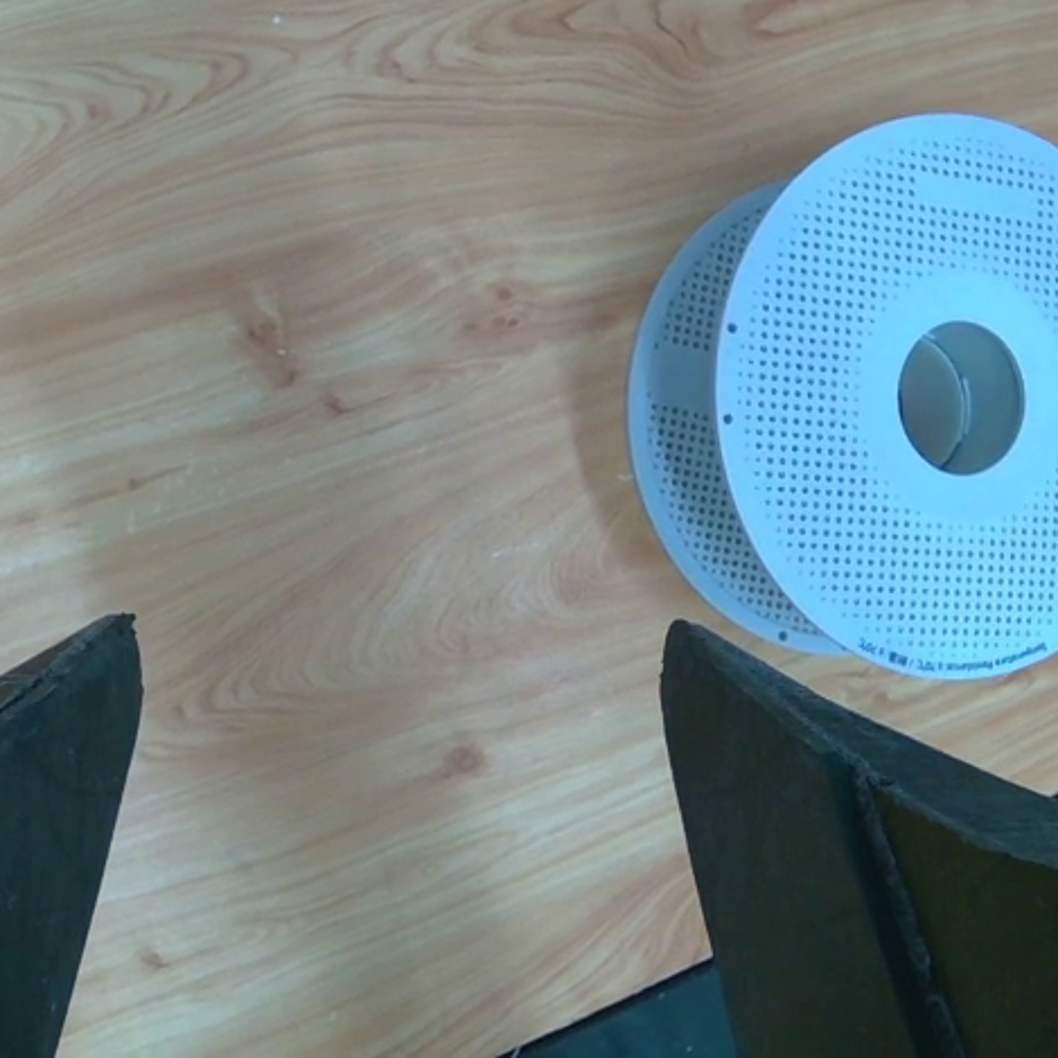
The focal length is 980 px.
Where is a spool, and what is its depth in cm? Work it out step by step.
Position in the image: (898, 495)
Edge pixels: (855, 652), (968, 118)
Apparent span = √((968 - 855)² + (652 - 118)²) = 546 px
True span ≈ 19.3 cm
Depth = focal length × true span / apparent span = 980 × 19.3 / 546 = 34.6 cm
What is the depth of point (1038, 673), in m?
0.432
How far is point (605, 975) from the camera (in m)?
0.385
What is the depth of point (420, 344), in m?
0.364
